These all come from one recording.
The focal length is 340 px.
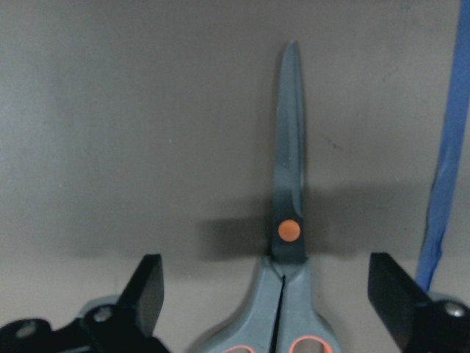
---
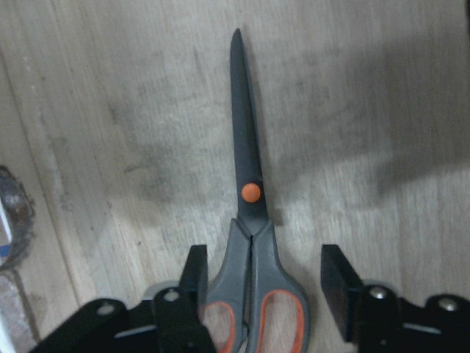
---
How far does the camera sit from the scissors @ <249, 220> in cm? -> 18.3 cm
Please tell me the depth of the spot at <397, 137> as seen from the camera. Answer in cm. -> 18.2 cm
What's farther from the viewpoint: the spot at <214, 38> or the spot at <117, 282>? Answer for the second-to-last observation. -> The spot at <117, 282>
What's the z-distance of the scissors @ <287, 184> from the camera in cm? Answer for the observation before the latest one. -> 15.3 cm
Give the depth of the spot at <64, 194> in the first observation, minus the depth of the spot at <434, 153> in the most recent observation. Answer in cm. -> -2.5 cm
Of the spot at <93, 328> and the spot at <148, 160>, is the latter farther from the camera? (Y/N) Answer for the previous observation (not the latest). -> Y
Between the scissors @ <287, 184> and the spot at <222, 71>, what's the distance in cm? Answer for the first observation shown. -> 5.6 cm
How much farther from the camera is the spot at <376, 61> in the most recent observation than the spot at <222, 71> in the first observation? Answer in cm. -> 3.0 cm
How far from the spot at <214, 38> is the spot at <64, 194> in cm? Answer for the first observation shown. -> 9.8 cm
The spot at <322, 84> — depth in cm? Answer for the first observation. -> 14.5 cm
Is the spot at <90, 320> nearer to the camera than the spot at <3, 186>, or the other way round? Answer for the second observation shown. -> The spot at <90, 320>
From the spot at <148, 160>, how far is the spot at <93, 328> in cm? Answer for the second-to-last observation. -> 7.9 cm
